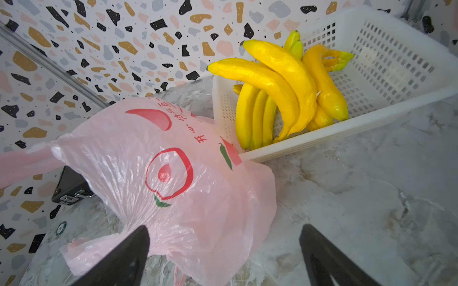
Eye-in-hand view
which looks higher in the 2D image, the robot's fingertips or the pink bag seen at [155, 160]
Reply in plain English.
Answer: The pink bag seen at [155, 160] is higher in the 2D image.
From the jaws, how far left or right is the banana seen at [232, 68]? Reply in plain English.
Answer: Something like 1.0 centimetres right.
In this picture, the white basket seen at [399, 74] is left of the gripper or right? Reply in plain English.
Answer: I'm going with right.
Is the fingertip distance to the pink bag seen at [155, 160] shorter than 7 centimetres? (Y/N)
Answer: N
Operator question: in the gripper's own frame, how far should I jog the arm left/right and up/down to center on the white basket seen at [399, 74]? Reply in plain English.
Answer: It's 28.1 centimetres right and 6.3 centimetres up.
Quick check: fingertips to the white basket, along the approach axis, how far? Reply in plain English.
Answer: 21.8 centimetres from the fingertips.
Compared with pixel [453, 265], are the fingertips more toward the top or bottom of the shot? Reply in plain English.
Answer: The fingertips are nearer the top of the shot than pixel [453, 265].
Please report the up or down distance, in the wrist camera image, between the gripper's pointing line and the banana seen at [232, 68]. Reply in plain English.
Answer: Shift 7.0 centimetres up to line up.
